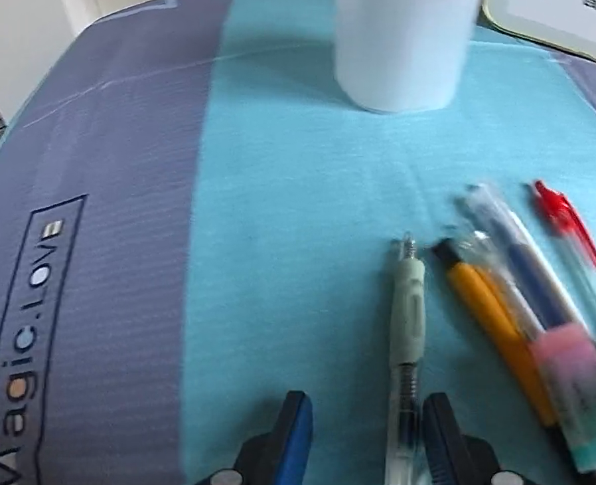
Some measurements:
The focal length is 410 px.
The estimated depth of the pale green pen at column 407, row 373 from the camera is 12.3 cm.
The image puts the spot at column 202, row 415 at a depth of 12.5 cm.
The depth of the spot at column 222, row 270 is 15.9 cm.
In this image, the depth of the spot at column 451, row 450 is roughly 7.9 cm.
The image puts the spot at column 509, row 385 at a depth of 12.0 cm.
